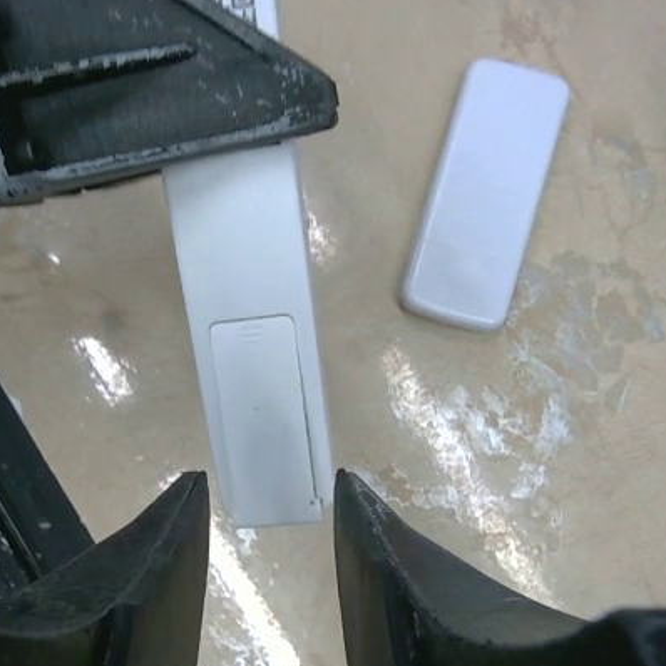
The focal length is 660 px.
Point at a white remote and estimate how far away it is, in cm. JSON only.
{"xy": [469, 253], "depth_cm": 32.7}
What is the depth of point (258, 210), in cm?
17.2
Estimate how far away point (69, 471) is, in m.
0.355
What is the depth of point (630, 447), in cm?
33.8
